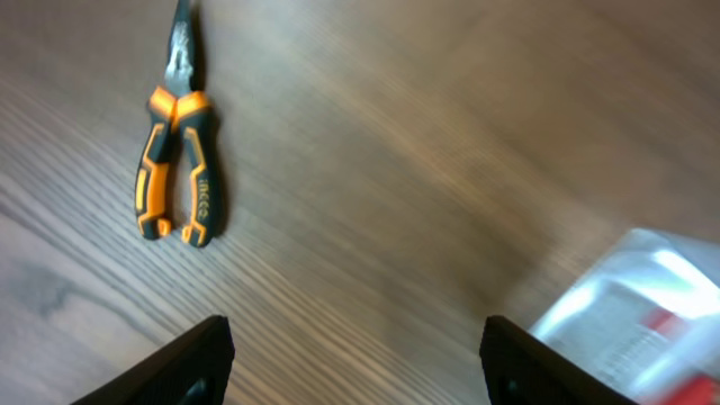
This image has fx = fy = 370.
Is the tool tip left of the pliers? Reply YES or NO. -> NO
wrist camera: gripper needs up or down to point at the pliers? -> up
find the forward offset of the pliers from the fingertips along the gripper's pointing direction
Give it in metres. Just the number. -> 0.168
